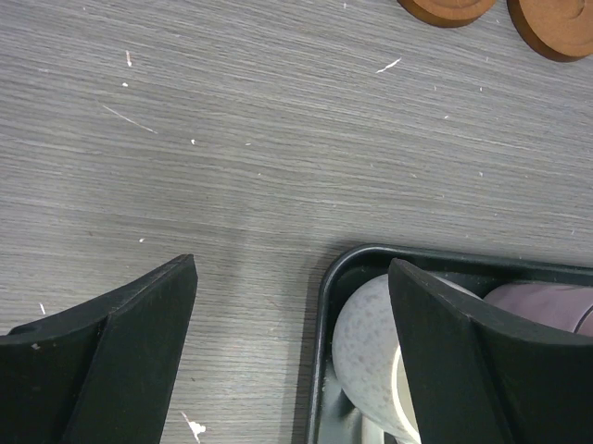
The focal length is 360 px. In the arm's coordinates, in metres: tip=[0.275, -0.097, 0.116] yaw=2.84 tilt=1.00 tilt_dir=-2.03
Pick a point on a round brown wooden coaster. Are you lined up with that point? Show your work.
Round brown wooden coaster: pixel (554, 27)
Going straight down, the gripper lands at: (256, 262)
Error right in the image ≈ 0.246 m
Error up in the image ≈ 0.202 m
Image right, in the arm's axes = (cos(yaw), sin(yaw)) = (cos(2.84), sin(2.84)) = (-0.955, 0.297)
Image up, in the arm's axes = (-sin(yaw), cos(yaw)) = (-0.297, -0.955)
Move = error right × image right + error up × image up = 0.246 × (-0.955, 0.297) + 0.202 × (-0.297, -0.955) = (-0.295, -0.120) m
Goal = tip + move = (0.275, -0.097) + (-0.295, -0.120) = (-0.020, -0.217) m
Length of the move = √((-0.295)² + (-0.120)²) = 0.318 m
Lined up (within 0.02 m)? 0.318 ≥ 0.02, so no
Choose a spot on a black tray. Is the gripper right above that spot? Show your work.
Black tray: pixel (334, 420)
Going straight down, the gripper lands at: (256, 262)
Error right in the image ≈ 0.058 m
Error up in the image ≈ -0.110 m
Image right, in the arm's axes = (cos(yaw), sin(yaw)) = (cos(2.84), sin(2.84)) = (-0.955, 0.297)
Image up, in the arm's axes = (-sin(yaw), cos(yaw)) = (-0.297, -0.955)
Move = error right × image right + error up × image up = 0.058 × (-0.955, 0.297) + (-0.110) × (-0.297, -0.955) = (-0.023, 0.122) m
Goal = tip + move = (0.275, -0.097) + (-0.023, 0.122) = (0.252, 0.025) m
Length of the move = √((-0.023)² + 0.122²) = 0.124 m
Lined up (within 0.02 m)? 0.124 ≥ 0.02, so no
